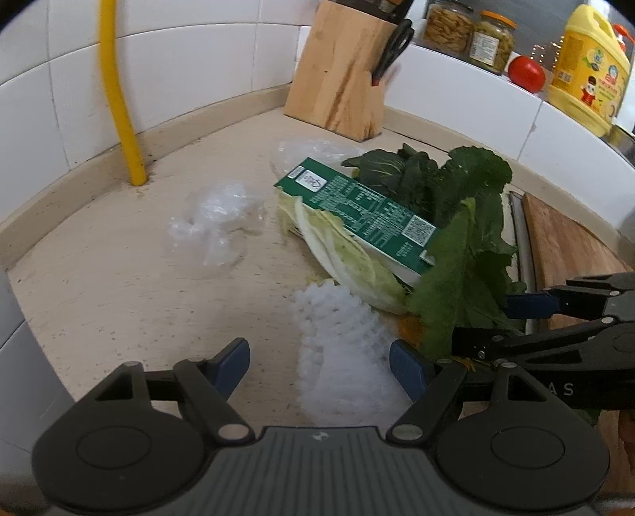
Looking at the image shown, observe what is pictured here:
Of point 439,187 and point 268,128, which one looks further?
point 268,128

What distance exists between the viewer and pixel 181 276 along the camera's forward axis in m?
0.204

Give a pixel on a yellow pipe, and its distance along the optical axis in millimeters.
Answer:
[118, 99], 214 millimeters

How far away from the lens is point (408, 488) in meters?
0.043

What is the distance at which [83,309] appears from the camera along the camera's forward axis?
168 mm

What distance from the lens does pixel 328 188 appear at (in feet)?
0.663

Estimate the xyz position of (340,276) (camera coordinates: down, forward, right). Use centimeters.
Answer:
(0.1, 18.3, 1.3)

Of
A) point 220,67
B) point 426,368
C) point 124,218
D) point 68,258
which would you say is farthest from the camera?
point 220,67

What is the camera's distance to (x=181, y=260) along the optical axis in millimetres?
214

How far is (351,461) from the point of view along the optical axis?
0.052 meters

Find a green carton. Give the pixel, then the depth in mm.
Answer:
(365, 214), 190 mm

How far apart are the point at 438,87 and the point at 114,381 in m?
0.553

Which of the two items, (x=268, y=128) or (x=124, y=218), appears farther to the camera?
(x=268, y=128)

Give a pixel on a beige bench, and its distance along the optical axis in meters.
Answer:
(99, 301), 0.176 meters

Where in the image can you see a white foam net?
(341, 341)

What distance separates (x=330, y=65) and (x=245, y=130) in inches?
6.37

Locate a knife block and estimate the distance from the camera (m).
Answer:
[345,75], 0.356 m

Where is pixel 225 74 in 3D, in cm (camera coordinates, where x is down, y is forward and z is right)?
(-30.2, 35.6, -14.1)

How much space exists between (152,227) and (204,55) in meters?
0.267

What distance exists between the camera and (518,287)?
0.713ft

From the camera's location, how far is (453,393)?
75mm

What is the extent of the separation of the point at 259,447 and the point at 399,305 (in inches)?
5.64
